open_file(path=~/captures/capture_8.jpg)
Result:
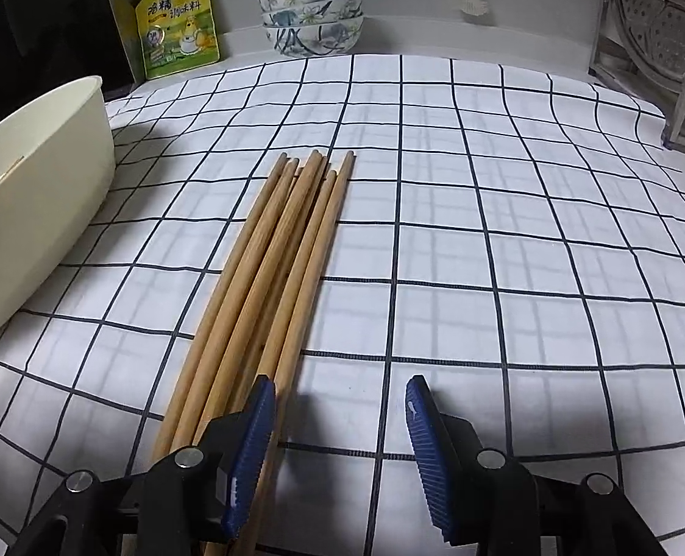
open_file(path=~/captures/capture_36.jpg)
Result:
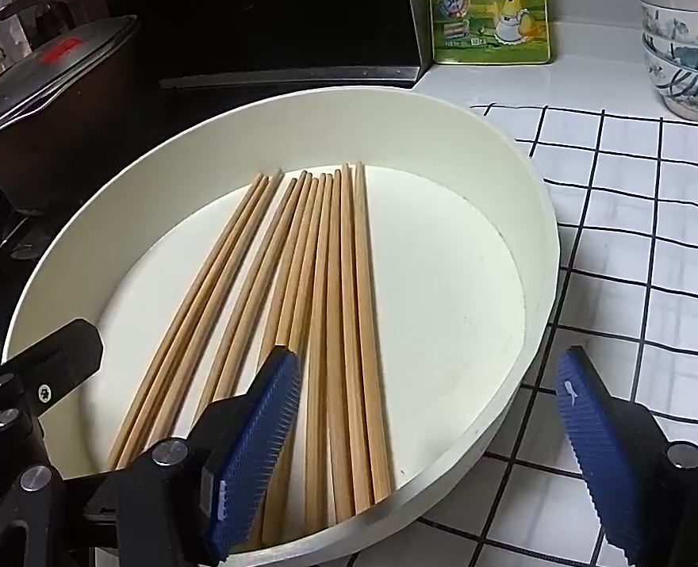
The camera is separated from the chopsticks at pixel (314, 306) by 25.4 centimetres.
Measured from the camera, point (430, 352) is 22.2 centimetres away.
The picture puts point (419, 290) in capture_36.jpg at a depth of 24.8 centimetres.
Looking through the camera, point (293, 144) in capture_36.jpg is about 33.5 centimetres away.
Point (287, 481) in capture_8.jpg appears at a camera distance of 11.4 centimetres.
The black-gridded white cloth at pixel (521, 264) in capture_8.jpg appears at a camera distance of 17.1 centimetres.
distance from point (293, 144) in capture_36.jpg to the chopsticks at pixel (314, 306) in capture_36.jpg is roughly 13.8 centimetres
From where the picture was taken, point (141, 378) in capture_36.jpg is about 25.6 centimetres away.
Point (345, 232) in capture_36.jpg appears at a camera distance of 28.5 centimetres.
